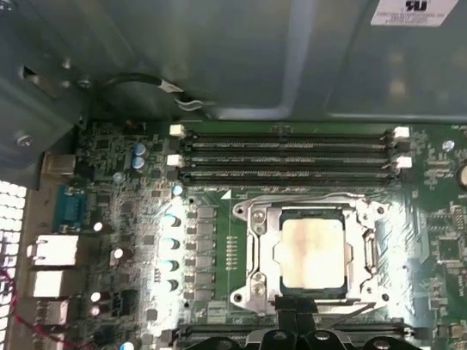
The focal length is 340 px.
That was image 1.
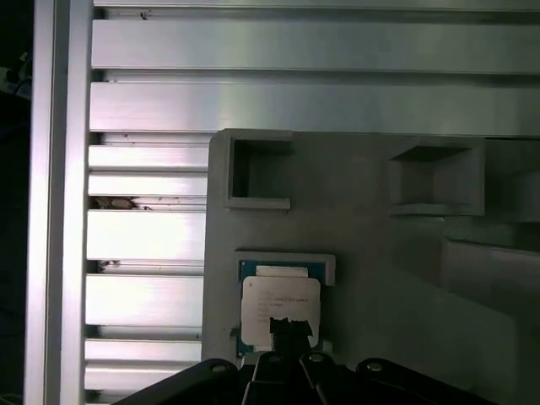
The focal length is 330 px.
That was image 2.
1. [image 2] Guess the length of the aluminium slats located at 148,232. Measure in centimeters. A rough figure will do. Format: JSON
{"value_cm": 7}
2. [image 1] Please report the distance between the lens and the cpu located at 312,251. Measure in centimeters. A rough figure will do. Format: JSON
{"value_cm": 22}
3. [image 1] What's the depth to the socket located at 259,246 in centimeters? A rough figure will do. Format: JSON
{"value_cm": 22}
